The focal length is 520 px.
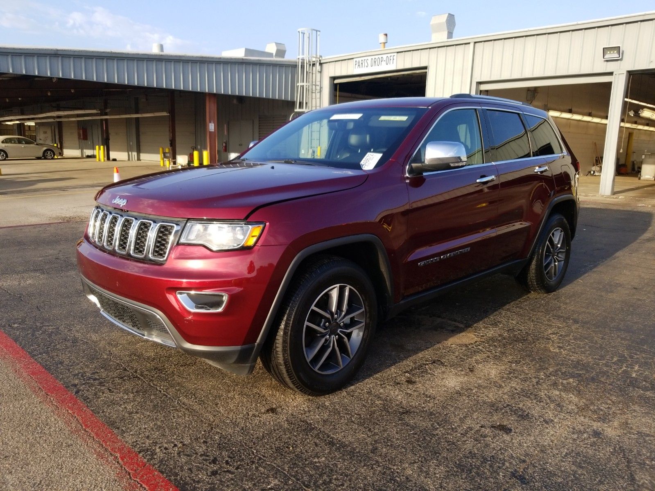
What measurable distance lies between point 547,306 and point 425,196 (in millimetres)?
2221

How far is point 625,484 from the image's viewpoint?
2.38m

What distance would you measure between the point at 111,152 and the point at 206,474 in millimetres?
39112

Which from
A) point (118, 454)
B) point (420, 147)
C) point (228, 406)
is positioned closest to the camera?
point (118, 454)

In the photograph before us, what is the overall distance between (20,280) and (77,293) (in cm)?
92

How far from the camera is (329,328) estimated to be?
3090mm

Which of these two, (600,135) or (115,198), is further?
(600,135)

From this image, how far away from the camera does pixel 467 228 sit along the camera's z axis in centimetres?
397

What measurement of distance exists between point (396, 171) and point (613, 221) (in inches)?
343

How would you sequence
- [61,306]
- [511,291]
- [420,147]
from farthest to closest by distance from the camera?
[511,291] > [61,306] > [420,147]

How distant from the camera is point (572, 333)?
14.1ft

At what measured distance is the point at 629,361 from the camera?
3.75 m

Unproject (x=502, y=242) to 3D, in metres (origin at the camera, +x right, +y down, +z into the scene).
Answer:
(1.48, -0.03, 4.41)

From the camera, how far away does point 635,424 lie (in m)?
2.89

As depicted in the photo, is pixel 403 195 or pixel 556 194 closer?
pixel 403 195

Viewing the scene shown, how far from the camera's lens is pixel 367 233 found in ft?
10.4

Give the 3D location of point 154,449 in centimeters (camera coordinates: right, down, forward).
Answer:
(-85, 101, 258)

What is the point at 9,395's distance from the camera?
3.06 metres

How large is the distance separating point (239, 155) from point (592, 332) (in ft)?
10.8

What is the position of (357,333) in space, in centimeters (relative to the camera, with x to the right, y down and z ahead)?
(19, 55, 327)

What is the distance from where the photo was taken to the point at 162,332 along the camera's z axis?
285cm

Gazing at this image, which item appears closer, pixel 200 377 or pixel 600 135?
pixel 200 377

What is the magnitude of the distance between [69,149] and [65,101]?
16.9 feet
